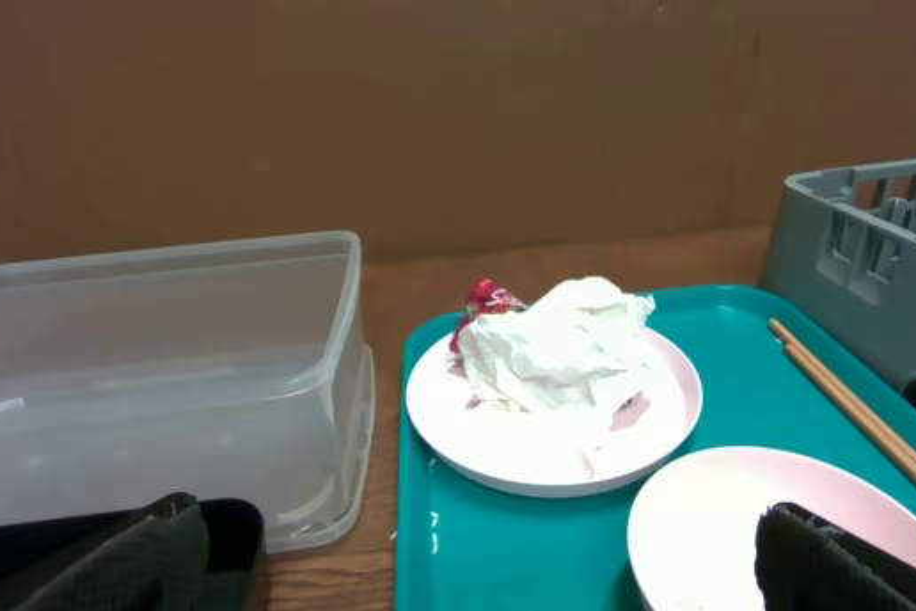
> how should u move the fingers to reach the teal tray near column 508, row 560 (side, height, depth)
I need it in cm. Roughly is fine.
right by 1 centimetre; down by 15 centimetres; forward by 13 centimetres
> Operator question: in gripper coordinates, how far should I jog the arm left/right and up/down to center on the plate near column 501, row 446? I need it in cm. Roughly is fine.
right by 1 centimetre; down by 15 centimetres
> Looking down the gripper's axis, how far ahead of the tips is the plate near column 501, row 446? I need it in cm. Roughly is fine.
21 centimetres
